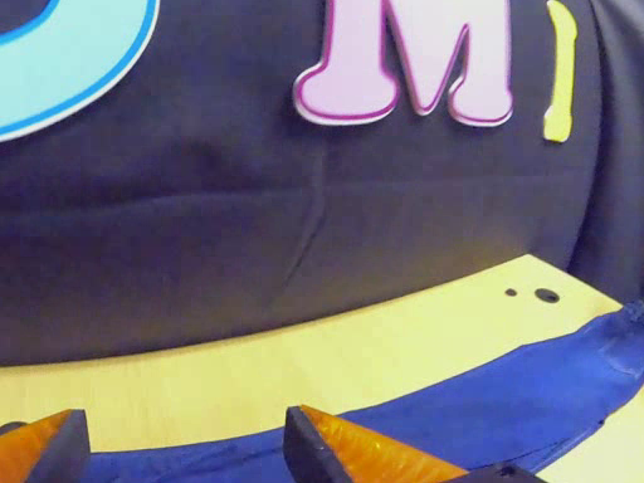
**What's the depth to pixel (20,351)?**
341 mm

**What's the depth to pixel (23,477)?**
70 mm

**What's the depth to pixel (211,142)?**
312 mm

